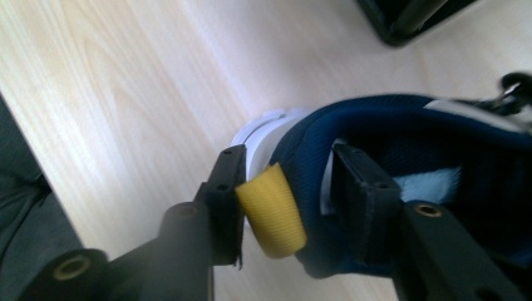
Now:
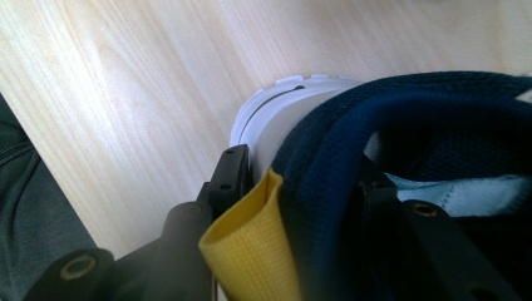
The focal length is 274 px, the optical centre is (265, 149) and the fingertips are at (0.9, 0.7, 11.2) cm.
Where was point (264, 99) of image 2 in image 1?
[254, 127]
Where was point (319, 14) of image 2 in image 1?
[293, 64]
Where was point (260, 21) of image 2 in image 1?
[248, 71]
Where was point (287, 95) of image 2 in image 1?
[273, 123]
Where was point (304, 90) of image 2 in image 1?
[285, 118]
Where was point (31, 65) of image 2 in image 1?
[55, 110]
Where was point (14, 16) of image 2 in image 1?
[45, 71]
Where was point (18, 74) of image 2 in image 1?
[41, 118]
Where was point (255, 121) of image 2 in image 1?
[248, 143]
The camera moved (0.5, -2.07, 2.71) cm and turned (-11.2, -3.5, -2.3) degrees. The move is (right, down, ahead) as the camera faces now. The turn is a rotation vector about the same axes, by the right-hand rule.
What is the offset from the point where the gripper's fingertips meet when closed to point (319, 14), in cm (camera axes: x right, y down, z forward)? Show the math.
Same point in image 1: (293, 64)
Lens distortion: small, but there's too little parallax to triangulate reliably
Depth ~ 13.9 cm
Right of the camera = (x - centre x) * depth / focal length = (319 - 265) * 13.9 / 274 = 2.7 cm
Down from the camera = (y - centre y) * depth / focal length = (14 - 149) * 13.9 / 274 = -6.8 cm
Offset = (right, down, depth) - fingertips = (2.7, -6.8, 13.9) - (0.9, 0.7, 11.2) = (1.8, -7.5, 2.7) cm
Would closing now pinch that exact spot? no
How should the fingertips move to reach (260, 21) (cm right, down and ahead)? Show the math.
Same point in image 1: (248, 71)
Lens distortion: small, but there's too little parallax to triangulate reliably
Depth ~ 14.4 cm
Right of the camera = (x - centre x) * depth / focal length = (260 - 265) * 14.4 / 274 = -0.3 cm
Down from the camera = (y - centre y) * depth / focal length = (21 - 149) * 14.4 / 274 = -6.7 cm
Offset = (right, down, depth) - fingertips = (-0.3, -6.7, 14.4) - (0.9, 0.7, 11.2) = (-1.2, -7.4, 3.2) cm
Would closing now pinch that exact spot? no
